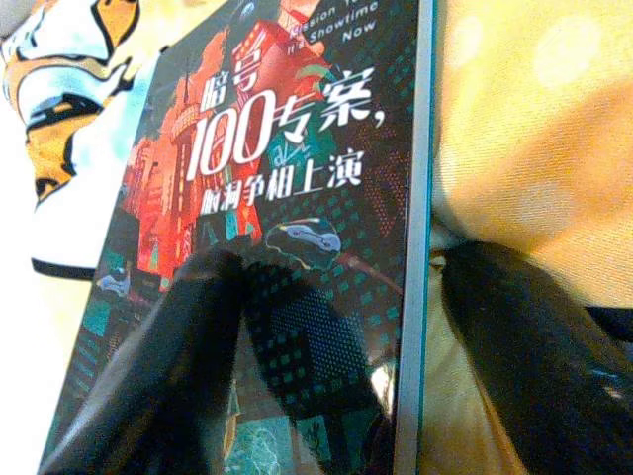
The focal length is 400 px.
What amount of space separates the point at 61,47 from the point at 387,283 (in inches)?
12.48

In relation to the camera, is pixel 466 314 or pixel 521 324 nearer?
pixel 521 324

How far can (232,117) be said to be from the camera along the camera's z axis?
0.429 feet

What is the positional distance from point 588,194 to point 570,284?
0.059ft

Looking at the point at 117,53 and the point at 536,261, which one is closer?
the point at 536,261

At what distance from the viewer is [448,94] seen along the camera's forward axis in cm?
8.8

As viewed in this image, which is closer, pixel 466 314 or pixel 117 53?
pixel 466 314

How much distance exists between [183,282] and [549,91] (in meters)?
0.081

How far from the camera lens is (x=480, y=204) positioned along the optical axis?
3.27 inches

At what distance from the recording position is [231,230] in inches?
4.53

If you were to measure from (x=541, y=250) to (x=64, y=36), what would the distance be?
344mm

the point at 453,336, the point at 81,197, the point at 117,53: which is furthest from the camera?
the point at 117,53

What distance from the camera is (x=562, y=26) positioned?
0.073m

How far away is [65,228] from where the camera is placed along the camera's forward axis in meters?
0.183

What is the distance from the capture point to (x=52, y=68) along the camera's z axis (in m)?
0.265

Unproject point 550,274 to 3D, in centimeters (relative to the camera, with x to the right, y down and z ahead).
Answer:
(4.8, 0.9, 8.3)

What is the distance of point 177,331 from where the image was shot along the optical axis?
6.7cm

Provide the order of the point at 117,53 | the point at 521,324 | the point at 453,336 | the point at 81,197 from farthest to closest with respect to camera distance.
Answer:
the point at 117,53 → the point at 81,197 → the point at 453,336 → the point at 521,324

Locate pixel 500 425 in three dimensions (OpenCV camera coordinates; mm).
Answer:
(39, 40, 84)

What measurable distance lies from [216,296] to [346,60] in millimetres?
68

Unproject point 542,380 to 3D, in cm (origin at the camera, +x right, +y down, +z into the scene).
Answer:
(3.6, 2.3, 6.3)

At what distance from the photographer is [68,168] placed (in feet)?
0.657
